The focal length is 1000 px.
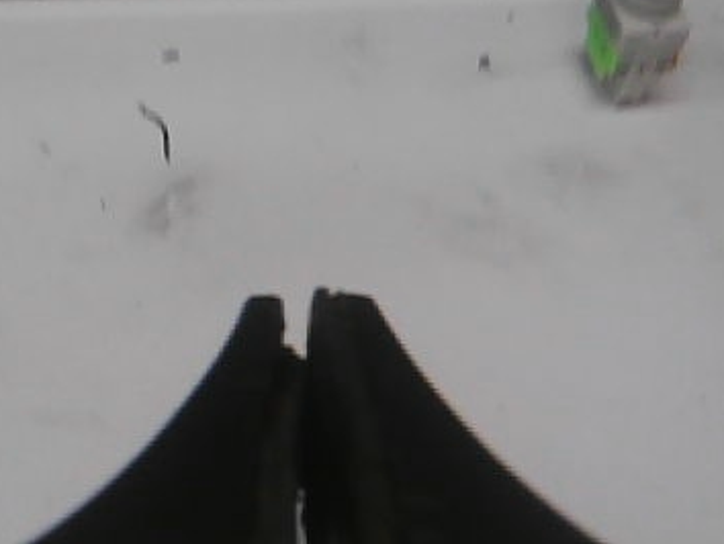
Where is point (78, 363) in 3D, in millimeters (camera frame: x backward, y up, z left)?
(-356, -32, 100)

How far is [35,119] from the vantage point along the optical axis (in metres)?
0.417

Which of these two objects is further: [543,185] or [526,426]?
[543,185]

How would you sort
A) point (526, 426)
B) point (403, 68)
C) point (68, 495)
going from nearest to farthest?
point (68, 495) < point (526, 426) < point (403, 68)

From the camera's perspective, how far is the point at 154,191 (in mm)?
403

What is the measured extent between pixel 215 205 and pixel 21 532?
0.142 metres

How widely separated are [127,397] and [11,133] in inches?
5.27

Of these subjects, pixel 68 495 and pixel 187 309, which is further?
pixel 187 309

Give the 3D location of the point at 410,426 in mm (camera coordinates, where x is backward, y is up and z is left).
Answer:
(-91, -13, -4)

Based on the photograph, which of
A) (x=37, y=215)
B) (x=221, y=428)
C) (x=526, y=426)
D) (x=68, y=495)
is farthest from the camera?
(x=37, y=215)

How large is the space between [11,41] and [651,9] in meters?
0.280

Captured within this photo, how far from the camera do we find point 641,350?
1.256 ft

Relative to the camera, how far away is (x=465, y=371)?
1.218 ft

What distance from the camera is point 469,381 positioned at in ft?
1.211

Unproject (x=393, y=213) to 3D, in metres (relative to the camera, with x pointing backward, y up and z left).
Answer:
(-0.409, 0.024, -0.013)

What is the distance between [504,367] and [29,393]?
0.167m

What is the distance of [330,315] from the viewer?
115 millimetres

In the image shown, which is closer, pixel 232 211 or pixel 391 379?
pixel 391 379

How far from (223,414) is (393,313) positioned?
0.956 feet

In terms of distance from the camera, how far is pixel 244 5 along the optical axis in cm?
47.0

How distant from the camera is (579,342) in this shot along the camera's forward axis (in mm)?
383

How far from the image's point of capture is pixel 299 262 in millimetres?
391

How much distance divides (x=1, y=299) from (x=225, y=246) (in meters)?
0.085
